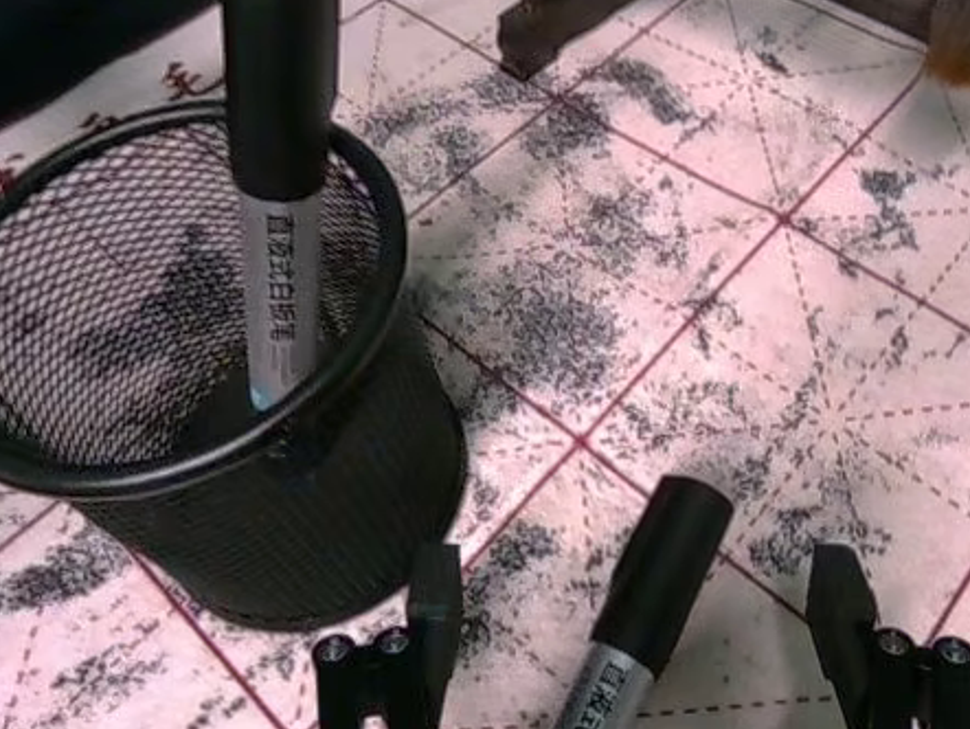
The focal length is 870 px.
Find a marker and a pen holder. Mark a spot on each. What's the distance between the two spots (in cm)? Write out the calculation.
Marker: at (672, 550), depth ≈ 20.2 cm
Pen holder: at (106, 249), depth ≈ 20.0 cm
Difference across the image ≈ 14.9 cm
Depth difference = 20.2 − 20.0 = 0.2 cm
Total distance = √(difference across the image² + depth difference²) = √(14.9² + 0.2²) = 14.9 cm
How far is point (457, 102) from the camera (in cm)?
31.3
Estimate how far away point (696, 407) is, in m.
0.239
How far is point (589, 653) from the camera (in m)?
0.192
